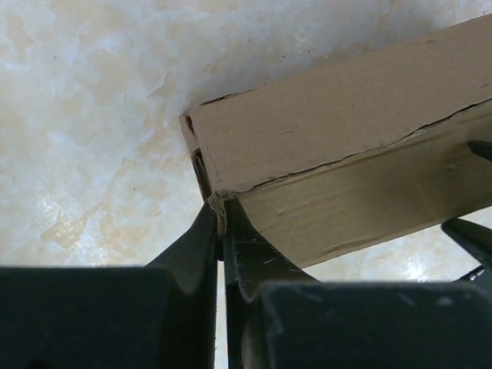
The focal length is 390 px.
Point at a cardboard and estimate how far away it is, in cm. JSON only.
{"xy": [334, 146], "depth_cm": 15.5}
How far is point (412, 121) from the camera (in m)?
0.158
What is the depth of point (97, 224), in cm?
33.0
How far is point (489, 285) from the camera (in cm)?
38.5
